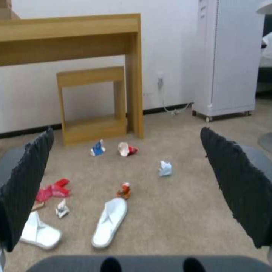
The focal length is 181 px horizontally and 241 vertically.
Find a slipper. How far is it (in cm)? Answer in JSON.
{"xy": [110, 222], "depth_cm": 78.1}
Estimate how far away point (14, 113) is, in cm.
190.7
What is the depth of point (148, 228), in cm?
77.4
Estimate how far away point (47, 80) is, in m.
1.933
